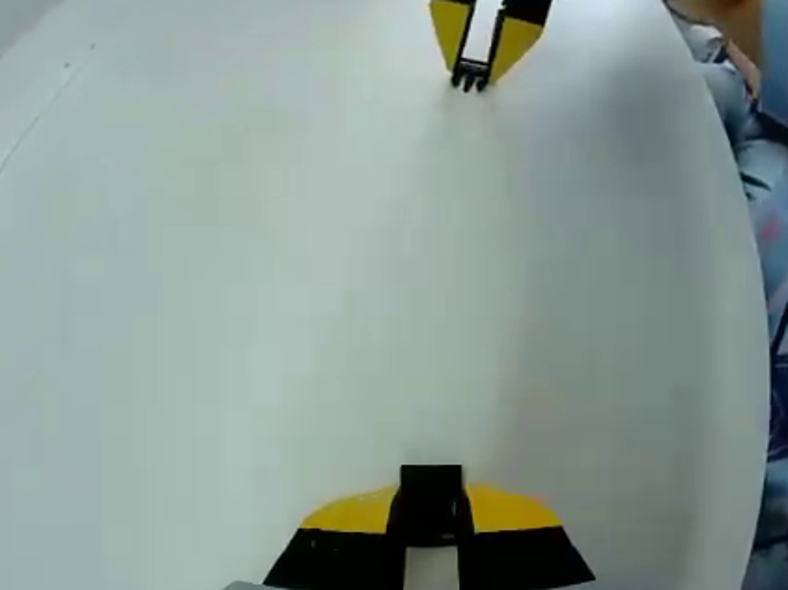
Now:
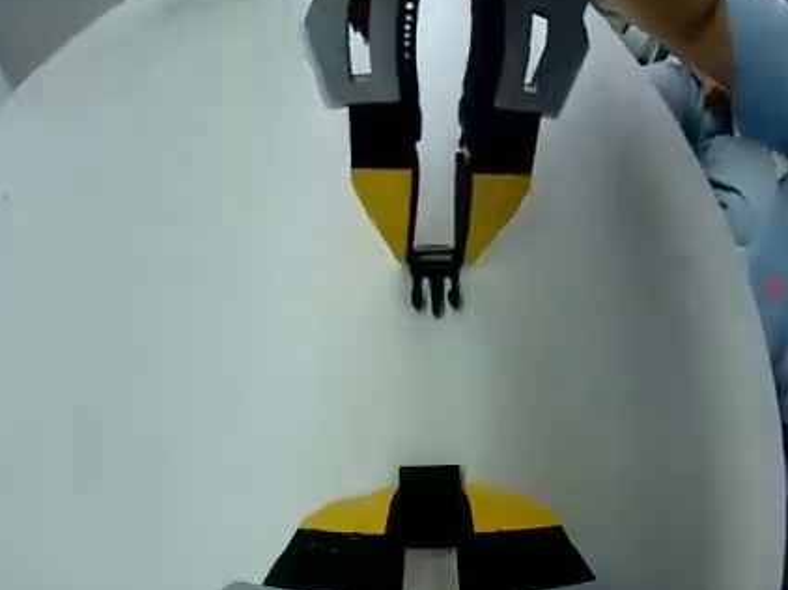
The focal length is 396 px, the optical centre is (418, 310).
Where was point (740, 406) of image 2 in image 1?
[725, 295]
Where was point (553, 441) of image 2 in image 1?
[556, 254]
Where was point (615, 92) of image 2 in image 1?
[654, 50]
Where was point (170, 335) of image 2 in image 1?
[247, 134]
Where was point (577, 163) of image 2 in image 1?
[608, 85]
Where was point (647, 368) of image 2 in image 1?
[642, 230]
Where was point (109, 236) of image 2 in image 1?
[198, 71]
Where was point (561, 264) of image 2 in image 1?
[580, 141]
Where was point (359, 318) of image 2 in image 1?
[412, 138]
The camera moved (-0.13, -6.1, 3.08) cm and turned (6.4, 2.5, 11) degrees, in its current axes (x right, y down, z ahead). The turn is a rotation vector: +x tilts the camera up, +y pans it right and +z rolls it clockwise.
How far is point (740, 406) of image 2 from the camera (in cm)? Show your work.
Same point in image 1: (725, 295)
Lens distortion: too large to triangulate
Depth by eye ≈ 12.9 cm
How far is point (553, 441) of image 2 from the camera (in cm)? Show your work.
Same point in image 1: (556, 254)
Lens distortion: too large to triangulate
Depth by eye ≈ 12.7 cm
